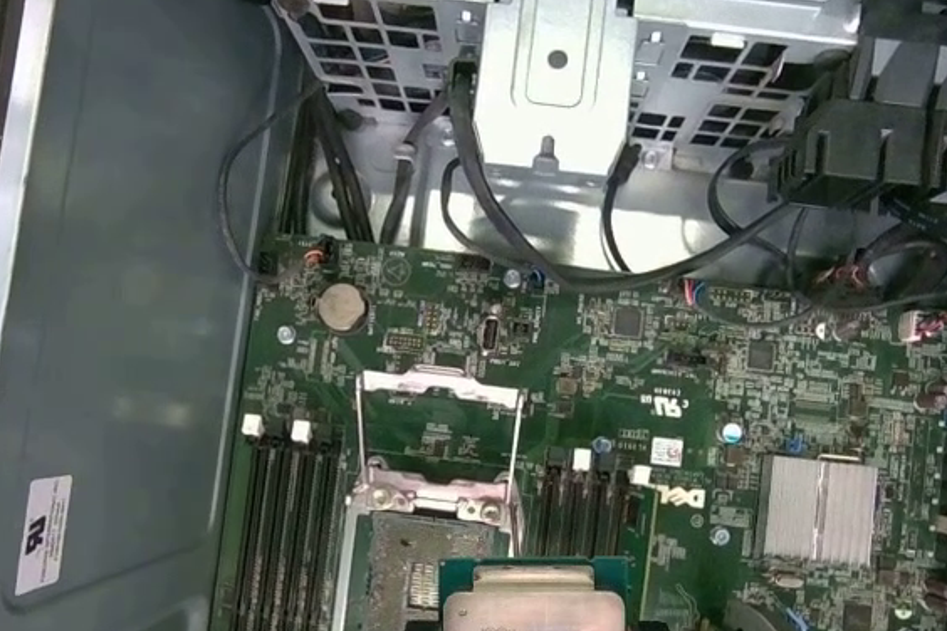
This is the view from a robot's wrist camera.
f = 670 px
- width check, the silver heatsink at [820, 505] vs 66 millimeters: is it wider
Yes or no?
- no
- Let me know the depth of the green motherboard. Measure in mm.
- approx. 285 millimeters
